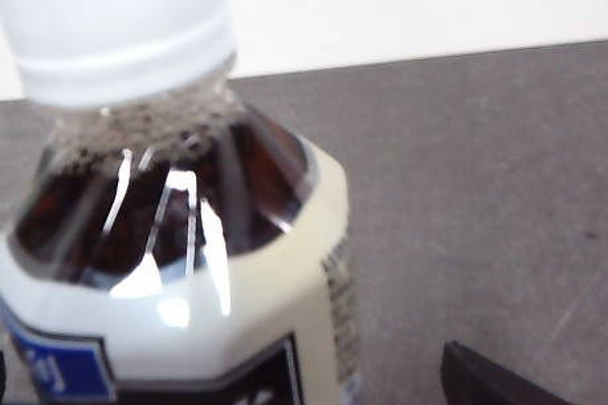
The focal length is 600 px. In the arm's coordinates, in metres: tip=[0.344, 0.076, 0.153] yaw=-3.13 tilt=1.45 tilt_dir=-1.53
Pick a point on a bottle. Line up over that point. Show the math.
Bottle: pixel (187, 303)
Spot straight below the gripper: (227, 363)
Gap right in the image ≈ 0.002 m
Gap up in the image ≈ -0.027 m, after correcting for the viewing angle (in raw pixels, the point is above the landing spot)
Image right, in the arm's axes = (cos(yaw), sin(yaw)) = (cos(-3.13), sin(-3.13)) = (-1.000, -0.012)
Image up, in the arm's axes = (-sin(yaw), cos(yaw)) = (0.012, -1.000)
Move = gap right × image right + gap up × image up = 0.002 × (-1.000, -0.012) + (-0.027) × (0.012, -1.000) = (-0.002, 0.027) m
Goal = tip + move = (0.344, 0.076) + (-0.002, 0.027) = (0.342, 0.103) m
Length of the move = √((-0.002)² + 0.027²) = 0.027 m
Lined up before moving (within 0.02 m)? 0.027 ≥ 0.02, so no
